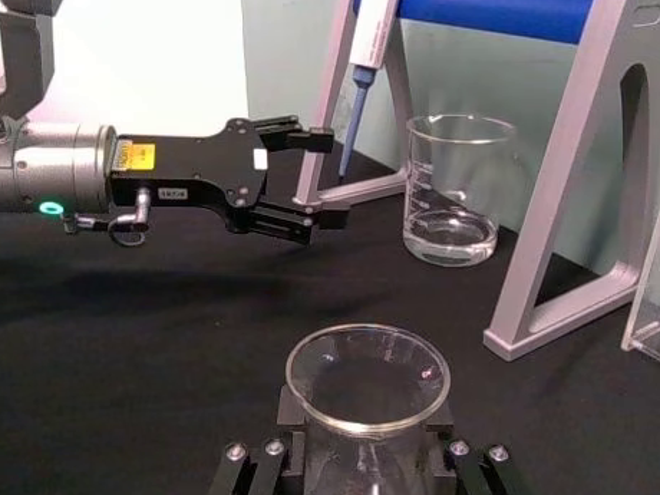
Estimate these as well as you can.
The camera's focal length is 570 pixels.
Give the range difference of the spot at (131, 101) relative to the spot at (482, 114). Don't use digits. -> Forty-three centimetres
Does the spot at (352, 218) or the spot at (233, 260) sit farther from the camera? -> The spot at (352, 218)
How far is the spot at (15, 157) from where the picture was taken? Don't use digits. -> Thirty-three centimetres
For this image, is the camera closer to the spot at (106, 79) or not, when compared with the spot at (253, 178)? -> No
